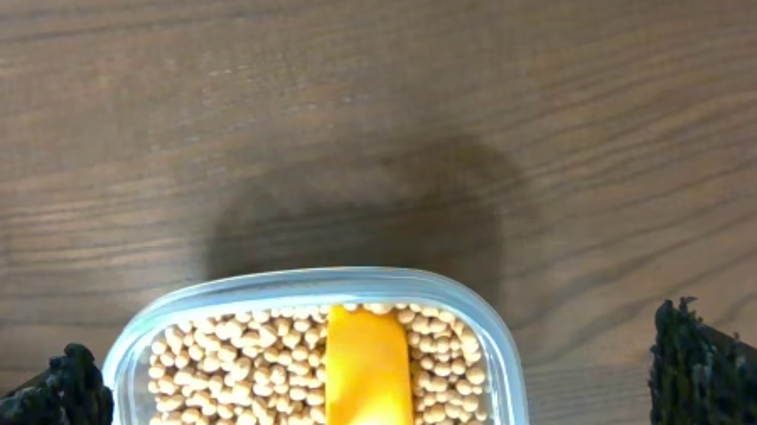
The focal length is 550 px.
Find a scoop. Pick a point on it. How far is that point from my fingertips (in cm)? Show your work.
Where the fingertips would meet: at (358, 385), depth ≈ 9.5 cm
Scoop: at (370, 392), depth ≈ 20.6 cm
Ahead = object depth − fingertip depth = 20.6 − 9.5 = 11.1 cm
Right of the fingertips ≈ 0.4 cm
Down from the fingertips ≈ 4.3 cm
Distance = √(ahead² + right² + down²) = √(11.1² + 0.4² + 4.3²) = 11.9 cm
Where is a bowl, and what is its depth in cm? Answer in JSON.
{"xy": [343, 285], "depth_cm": 20.7}
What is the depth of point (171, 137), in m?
0.277
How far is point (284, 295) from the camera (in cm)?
20.8
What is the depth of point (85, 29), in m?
0.275
